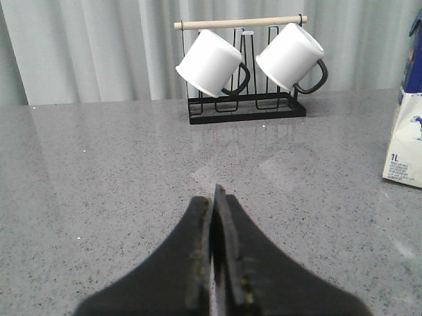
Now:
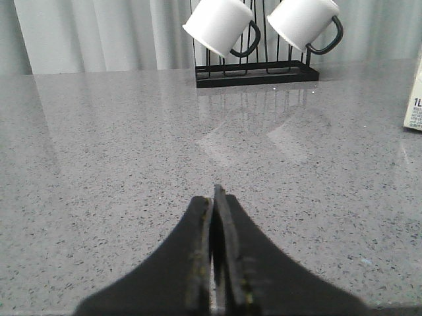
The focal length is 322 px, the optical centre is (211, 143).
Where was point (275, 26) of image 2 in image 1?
[264, 69]
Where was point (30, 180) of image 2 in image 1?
[33, 241]
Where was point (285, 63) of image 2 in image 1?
[274, 95]
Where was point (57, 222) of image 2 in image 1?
[62, 291]
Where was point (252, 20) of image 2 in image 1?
[242, 61]
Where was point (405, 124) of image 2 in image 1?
[383, 176]
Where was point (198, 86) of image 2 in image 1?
[191, 122]
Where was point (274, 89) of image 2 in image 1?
[264, 126]
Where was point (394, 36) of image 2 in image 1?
[378, 66]
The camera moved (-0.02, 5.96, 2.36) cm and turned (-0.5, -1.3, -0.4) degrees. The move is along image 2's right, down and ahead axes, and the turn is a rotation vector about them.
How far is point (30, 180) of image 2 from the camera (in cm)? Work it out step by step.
Same point in image 1: (33, 241)
Lens distortion: small
With the camera's turn undone = (33, 241) rotated by (0.5, 1.3, 0.4) degrees = (42, 236)
Parallax in y = 236 - 180 = 56 px
Pixels from centre = 236 - 143 = 93 px
Depth = (focal length * move down - pixels from centre * move ahead) / parallax = (322 * 5.96 - 93 * 2.36) / 56 = (1919.12 - 219.48) / 56 = 1699.64 / 56 = 30.4 cm
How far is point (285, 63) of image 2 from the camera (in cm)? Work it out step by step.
Same point in image 1: (274, 95)
Lens distortion: small
With the camera's turn undone = (274, 95) rotated by (0.5, 1.3, 0.4) degrees = (282, 92)
Parallax in y = 92 - 63 = 29 px
Pixels from centre = 92 - 143 = -51 px
Depth = (focal length * move down - pixels from centre * move ahead) / parallax = (322 * 5.96 - (-51) * 2.36) / 29 = (1919.12 - (-120.36)) / 29 = 2039.48 / 29 = 70.3 cm
